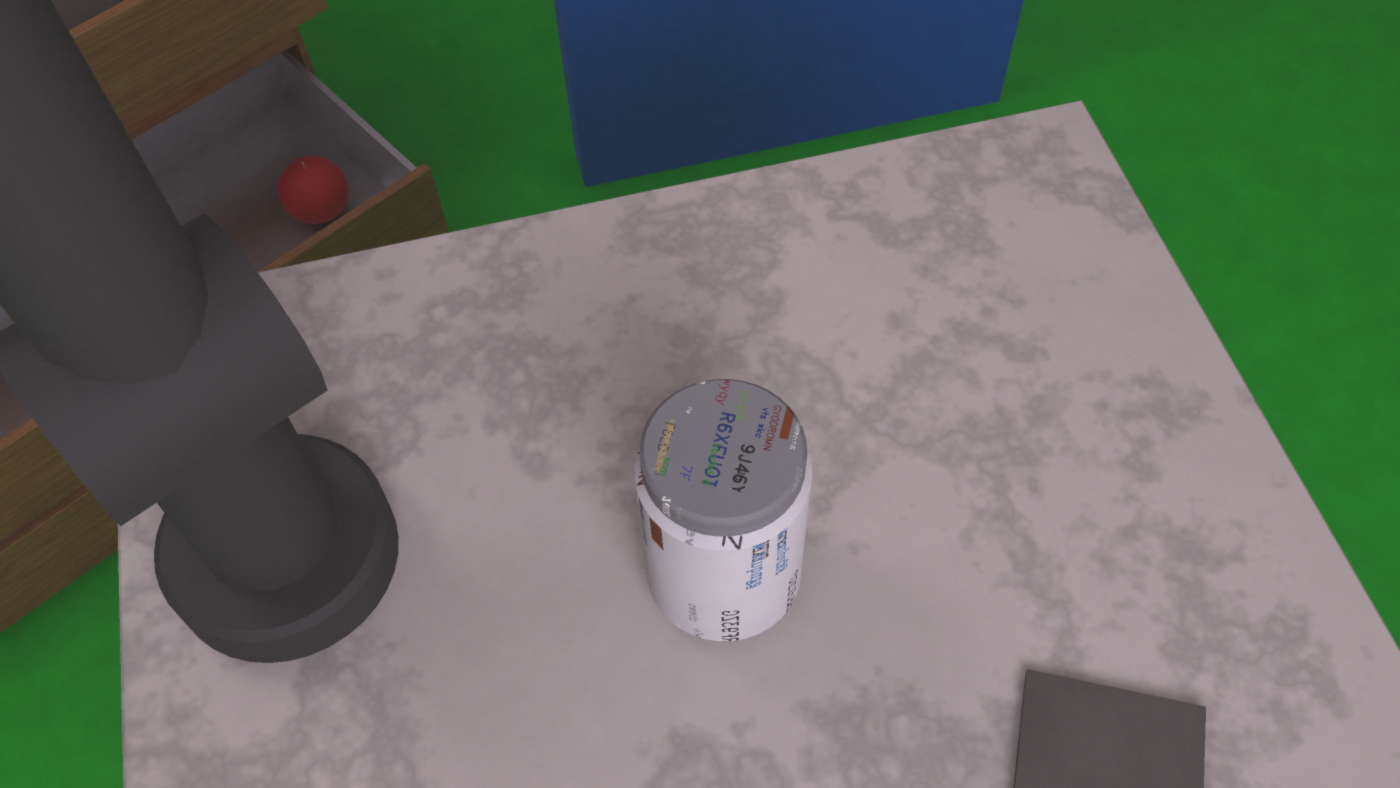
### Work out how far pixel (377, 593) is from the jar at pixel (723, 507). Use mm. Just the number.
205

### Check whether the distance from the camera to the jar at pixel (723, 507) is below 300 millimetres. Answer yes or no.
No.

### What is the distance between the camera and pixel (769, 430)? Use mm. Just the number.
552

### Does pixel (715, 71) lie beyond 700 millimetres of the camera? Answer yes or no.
Yes.

